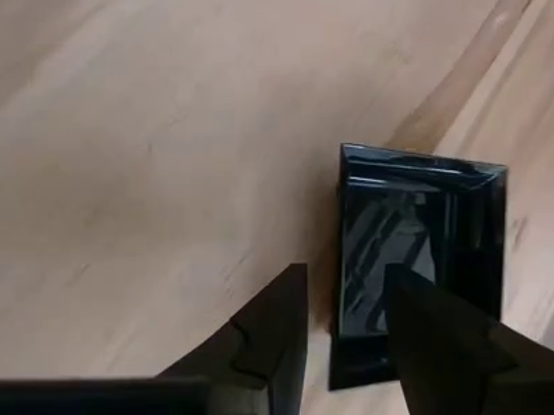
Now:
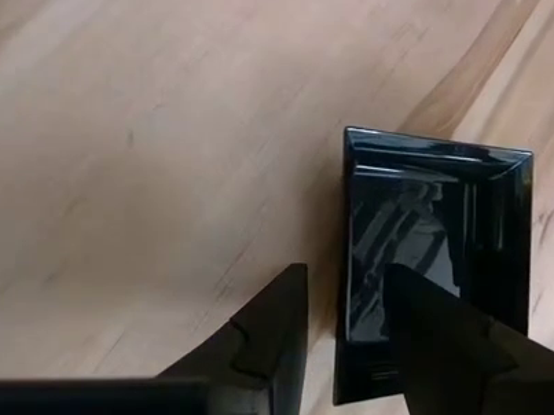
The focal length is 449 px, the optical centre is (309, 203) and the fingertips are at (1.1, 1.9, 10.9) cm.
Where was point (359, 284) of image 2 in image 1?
[348, 280]
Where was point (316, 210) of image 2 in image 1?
[313, 213]
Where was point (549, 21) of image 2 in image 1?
[524, 44]
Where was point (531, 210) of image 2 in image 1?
[505, 218]
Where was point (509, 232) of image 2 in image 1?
[486, 234]
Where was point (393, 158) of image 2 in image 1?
[383, 170]
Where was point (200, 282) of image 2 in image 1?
[207, 281]
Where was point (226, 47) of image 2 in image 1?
[233, 68]
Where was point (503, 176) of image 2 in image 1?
[481, 187]
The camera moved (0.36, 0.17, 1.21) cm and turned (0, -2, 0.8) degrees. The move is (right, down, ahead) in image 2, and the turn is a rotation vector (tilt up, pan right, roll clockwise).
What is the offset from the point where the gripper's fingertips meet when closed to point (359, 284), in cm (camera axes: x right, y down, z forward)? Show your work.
Match in image 1: (348, 280)
Lens distortion: small
Corrected for the turn = (348, 280) rotated by (0, 2, -0.8) degrees = (365, 280)
Shift in x = 365 - 359 = 6 px, too small to triangulate
Depth by eye ≈ 11.8 cm
Right of the camera = (x - centre x) × depth / focal length = (359 - 309) × 11.8 / 449 = 1.3 cm
Down from the camera = (y - centre y) × depth / focal length = (284 - 203) × 11.8 / 449 = 2.1 cm
From the fingertips = (right, down, depth) - fingertips = (1.3, 2.1, 11.8) - (1.1, 1.9, 10.9) = (0.2, 0.2, 0.9) cm
Between the fingers? maybe
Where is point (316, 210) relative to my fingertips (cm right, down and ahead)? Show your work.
Match in image 1: (313, 213)
Lens distortion: small, but the parallax is too slight for a reliable depth
Depth by eye ≈ 11.5 cm
Right of the camera = (x - centre x) × depth / focal length = (316 - 309) × 11.5 / 449 = 0.2 cm
Down from the camera = (y - centre y) × depth / focal length = (210 - 203) × 11.5 / 449 = 0.2 cm
From the fingertips = (right, down, depth) - fingertips = (0.2, 0.2, 11.5) - (1.1, 1.9, 10.9) = (-0.9, -1.7, 0.6) cm
Between the fingers? maybe
